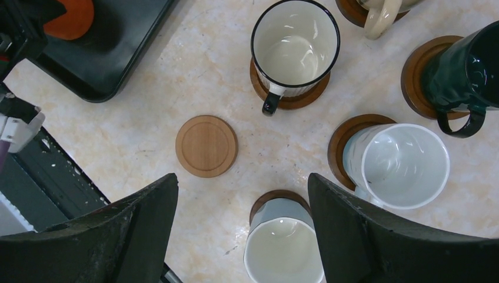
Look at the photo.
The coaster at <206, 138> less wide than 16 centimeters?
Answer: yes
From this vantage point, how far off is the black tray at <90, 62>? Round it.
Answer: 38 centimeters
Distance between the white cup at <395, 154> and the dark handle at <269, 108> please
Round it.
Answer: 20 centimeters
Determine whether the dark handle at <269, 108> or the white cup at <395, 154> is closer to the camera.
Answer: the dark handle
